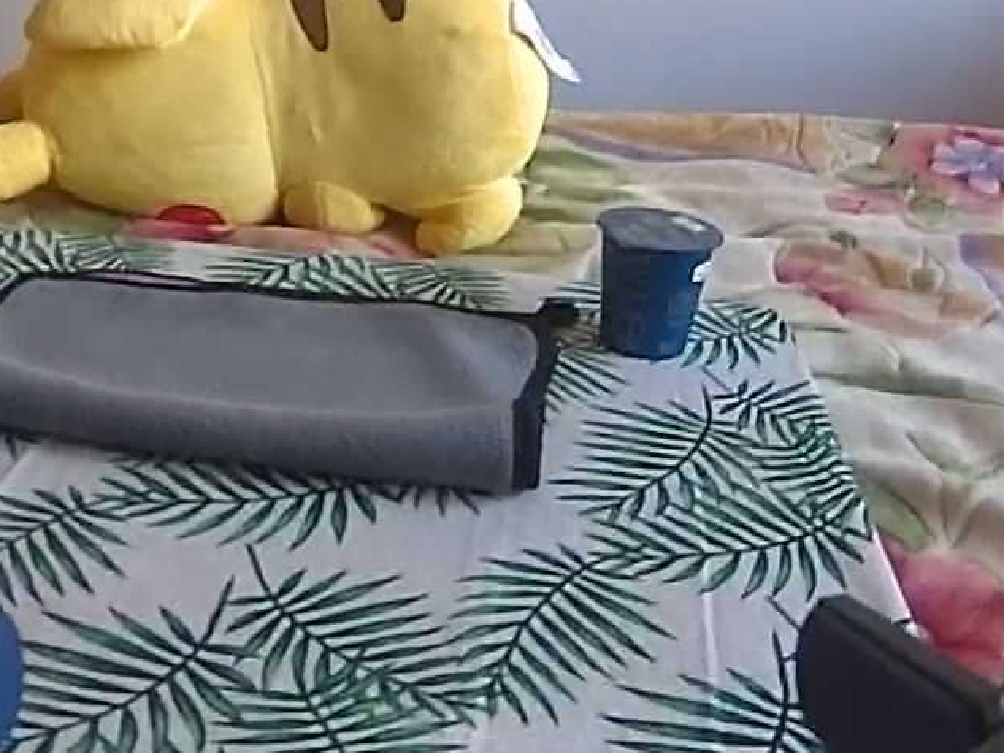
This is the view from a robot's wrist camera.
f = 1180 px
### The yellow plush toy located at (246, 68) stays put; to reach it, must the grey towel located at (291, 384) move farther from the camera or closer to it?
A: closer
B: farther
B

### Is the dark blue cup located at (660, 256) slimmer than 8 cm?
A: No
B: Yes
B

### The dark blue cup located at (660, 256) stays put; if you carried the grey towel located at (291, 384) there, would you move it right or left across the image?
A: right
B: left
A

